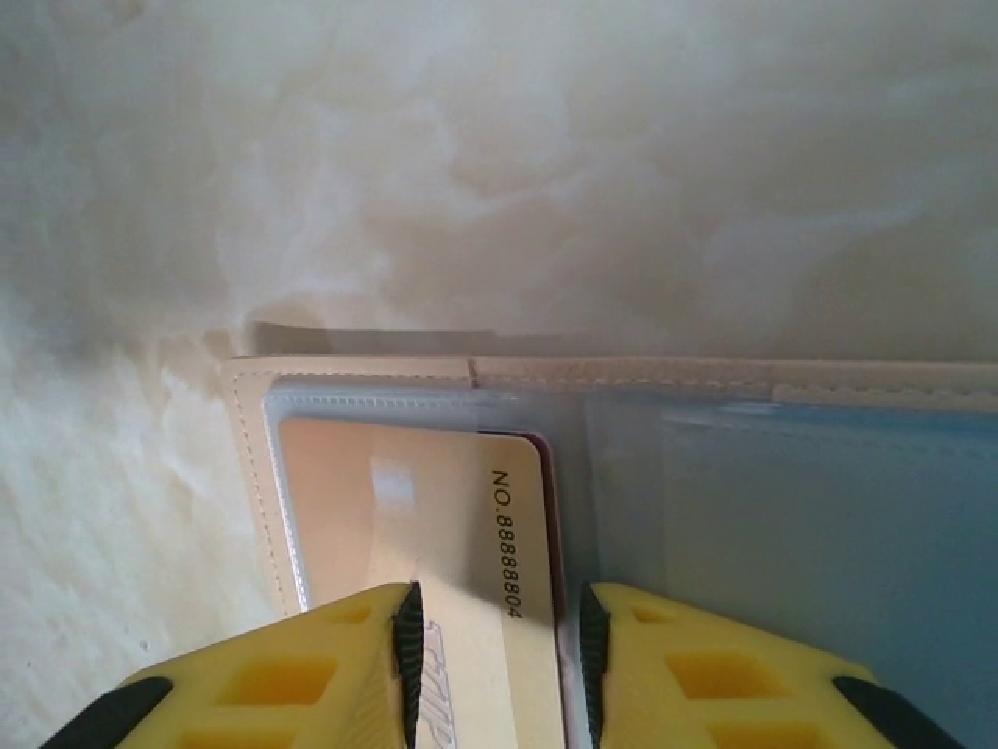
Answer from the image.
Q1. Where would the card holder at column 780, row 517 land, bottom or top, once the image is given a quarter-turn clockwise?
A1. bottom

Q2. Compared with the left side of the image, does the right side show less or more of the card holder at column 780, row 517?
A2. more

